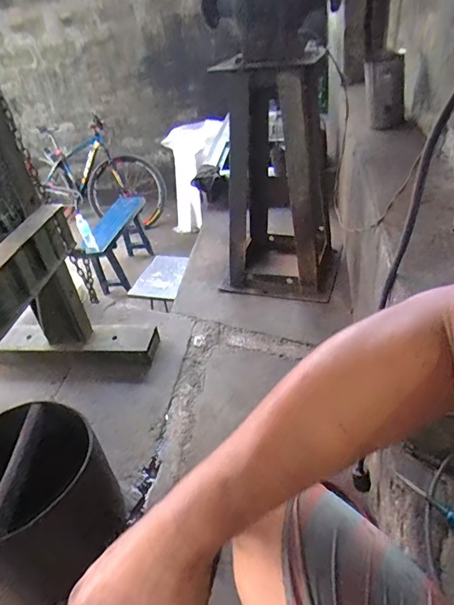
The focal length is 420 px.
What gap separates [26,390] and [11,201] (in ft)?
1.96

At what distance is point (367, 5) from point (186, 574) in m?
1.91

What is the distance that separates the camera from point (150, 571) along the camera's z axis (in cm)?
26.4

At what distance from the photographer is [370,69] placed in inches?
50.20

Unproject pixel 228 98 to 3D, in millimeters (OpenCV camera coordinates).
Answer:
(5, -689, 1421)

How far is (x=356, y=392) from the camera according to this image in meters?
0.28

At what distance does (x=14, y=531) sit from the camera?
72.3 centimetres

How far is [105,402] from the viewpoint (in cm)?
124.9

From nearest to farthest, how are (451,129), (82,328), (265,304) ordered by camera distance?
(451,129), (82,328), (265,304)

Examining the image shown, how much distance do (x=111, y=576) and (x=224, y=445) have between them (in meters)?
0.11

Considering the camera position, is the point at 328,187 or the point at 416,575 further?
the point at 328,187

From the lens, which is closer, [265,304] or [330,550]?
[330,550]

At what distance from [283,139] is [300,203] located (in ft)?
0.72

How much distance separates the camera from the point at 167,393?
1.26m

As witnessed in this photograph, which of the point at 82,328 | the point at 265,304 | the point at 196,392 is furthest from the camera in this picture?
the point at 265,304

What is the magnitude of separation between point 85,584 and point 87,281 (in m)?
1.06

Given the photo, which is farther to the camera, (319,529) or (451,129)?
(451,129)

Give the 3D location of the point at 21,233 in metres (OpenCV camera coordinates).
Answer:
(-0.483, -0.163, 0.987)

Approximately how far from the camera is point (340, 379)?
288mm

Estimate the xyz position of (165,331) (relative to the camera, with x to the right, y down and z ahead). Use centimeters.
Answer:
(-21.5, 10.0, 147.6)

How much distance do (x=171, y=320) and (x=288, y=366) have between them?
49.4 cm

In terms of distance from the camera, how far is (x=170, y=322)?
4.982ft

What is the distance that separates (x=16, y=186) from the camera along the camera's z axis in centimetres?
106.9
